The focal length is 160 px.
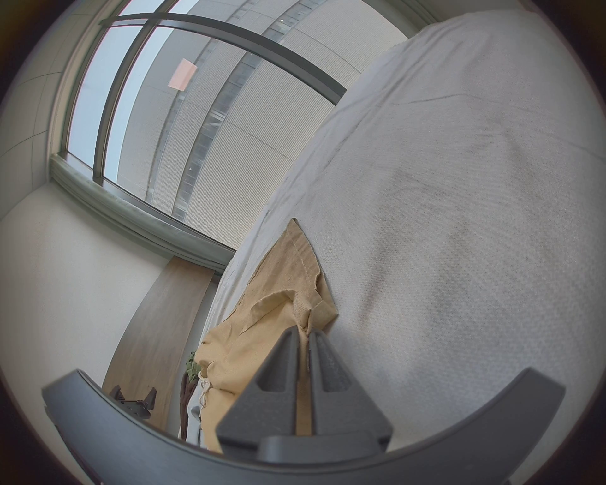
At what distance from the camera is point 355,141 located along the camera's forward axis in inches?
9.64

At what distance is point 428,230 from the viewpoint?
8.5 cm

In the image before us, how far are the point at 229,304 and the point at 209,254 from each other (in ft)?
2.885

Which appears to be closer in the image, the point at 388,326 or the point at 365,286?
the point at 388,326

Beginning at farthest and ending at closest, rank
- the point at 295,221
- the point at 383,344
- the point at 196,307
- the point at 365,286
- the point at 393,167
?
the point at 196,307
the point at 295,221
the point at 393,167
the point at 365,286
the point at 383,344

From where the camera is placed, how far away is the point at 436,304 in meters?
0.064

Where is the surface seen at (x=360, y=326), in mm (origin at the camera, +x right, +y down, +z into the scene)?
(37, 53, 96)

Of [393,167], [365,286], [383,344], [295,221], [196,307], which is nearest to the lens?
[383,344]

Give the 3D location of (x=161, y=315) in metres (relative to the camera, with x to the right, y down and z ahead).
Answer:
(-0.924, 0.471, 0.806)

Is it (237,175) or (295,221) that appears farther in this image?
(237,175)

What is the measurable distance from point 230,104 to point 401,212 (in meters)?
1.216

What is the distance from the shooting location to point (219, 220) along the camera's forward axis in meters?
1.189

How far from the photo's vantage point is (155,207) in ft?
3.617

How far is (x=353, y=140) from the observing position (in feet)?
0.831

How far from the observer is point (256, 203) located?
115.2 centimetres

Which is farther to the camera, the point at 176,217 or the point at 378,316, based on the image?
the point at 176,217

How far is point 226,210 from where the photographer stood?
1152 millimetres

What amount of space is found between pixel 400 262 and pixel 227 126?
1.226 metres

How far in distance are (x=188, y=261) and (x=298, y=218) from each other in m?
1.360

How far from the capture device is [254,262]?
0.448 metres

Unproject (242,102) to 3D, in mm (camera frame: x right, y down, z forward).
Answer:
(-376, -886, 791)

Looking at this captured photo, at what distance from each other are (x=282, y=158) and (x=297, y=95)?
1.415ft

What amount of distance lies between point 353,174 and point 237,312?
0.328 meters
